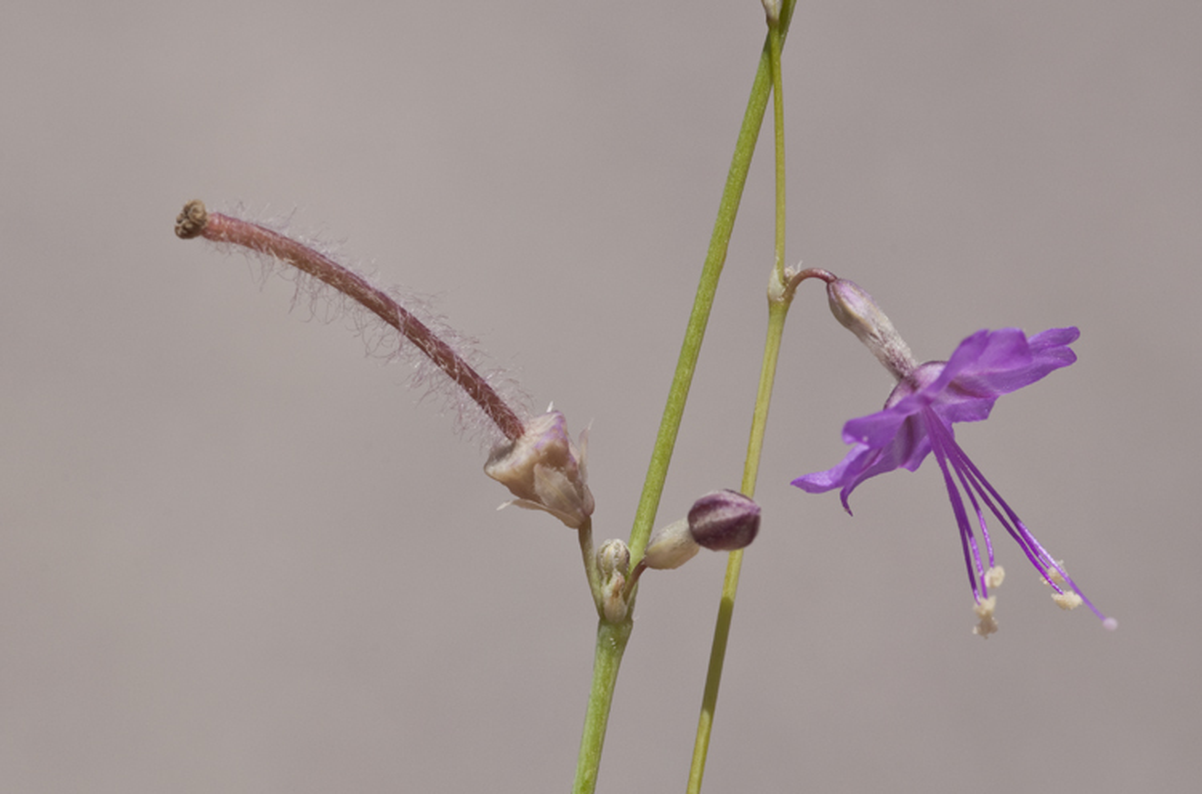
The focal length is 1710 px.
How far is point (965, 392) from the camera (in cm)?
9.8
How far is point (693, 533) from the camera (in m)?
0.091
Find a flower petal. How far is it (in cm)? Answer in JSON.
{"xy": [997, 369], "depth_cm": 9.5}
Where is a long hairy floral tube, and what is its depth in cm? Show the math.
Pixel: (361, 297)
Endpoints: (191, 201), (524, 422)
Span in the image = sqrt((524 - 191)**2 + (422 - 201)**2) = 400 px
Actual span ~ 2.2 cm
Depth = focal length * actual span / span in the image = 1710 * 2.2 / 400 = 9.4 cm
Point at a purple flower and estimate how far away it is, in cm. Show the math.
Pixel: (935, 433)
Endpoints: (941, 363), (996, 629)
Span in the image = sqrt((996 - 941)**2 + (629 - 363)**2) = 272 px
Actual span ~ 1.5 cm
Depth = focal length * actual span / span in the image = 1710 * 1.5 / 272 = 9.4 cm
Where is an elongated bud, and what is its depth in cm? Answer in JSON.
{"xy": [705, 530], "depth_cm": 9.0}
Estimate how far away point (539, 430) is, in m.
0.096
